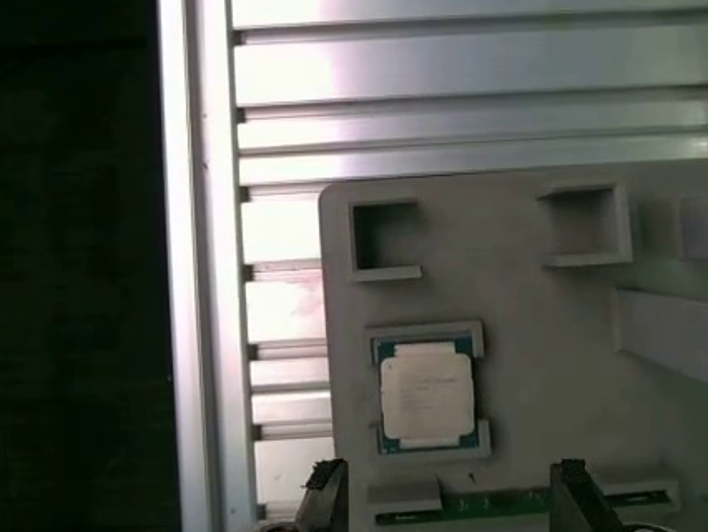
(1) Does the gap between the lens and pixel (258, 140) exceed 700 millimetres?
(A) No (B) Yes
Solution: (A)
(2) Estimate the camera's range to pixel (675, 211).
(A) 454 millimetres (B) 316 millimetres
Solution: (B)
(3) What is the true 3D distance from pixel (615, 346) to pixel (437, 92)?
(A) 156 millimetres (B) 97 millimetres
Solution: (A)
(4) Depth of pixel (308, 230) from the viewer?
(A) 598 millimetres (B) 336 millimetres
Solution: (B)
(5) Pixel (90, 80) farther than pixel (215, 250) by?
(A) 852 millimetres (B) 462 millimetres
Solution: (A)
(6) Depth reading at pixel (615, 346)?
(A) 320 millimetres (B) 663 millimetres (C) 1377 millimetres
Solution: (A)
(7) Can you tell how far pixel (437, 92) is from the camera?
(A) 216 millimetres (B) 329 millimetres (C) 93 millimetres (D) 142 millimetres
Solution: (B)
